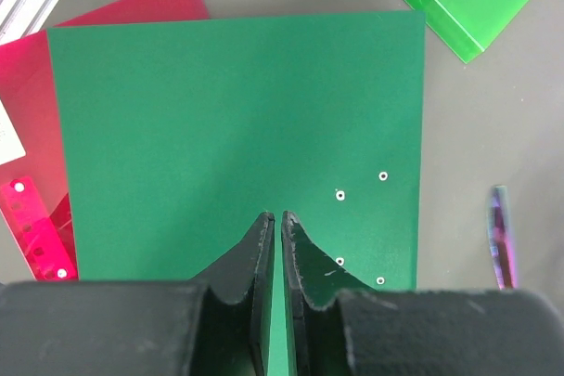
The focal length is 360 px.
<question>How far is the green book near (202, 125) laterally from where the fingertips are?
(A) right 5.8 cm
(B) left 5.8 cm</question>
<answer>(B) left 5.8 cm</answer>
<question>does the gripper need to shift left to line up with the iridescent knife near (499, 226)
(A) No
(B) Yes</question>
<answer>(A) No</answer>
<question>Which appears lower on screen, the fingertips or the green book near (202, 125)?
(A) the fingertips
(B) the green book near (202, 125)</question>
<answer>(A) the fingertips</answer>
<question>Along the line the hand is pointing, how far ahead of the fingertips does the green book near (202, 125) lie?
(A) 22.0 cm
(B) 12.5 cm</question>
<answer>(B) 12.5 cm</answer>
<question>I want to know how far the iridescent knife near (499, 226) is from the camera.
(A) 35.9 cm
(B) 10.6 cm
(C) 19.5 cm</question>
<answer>(A) 35.9 cm</answer>
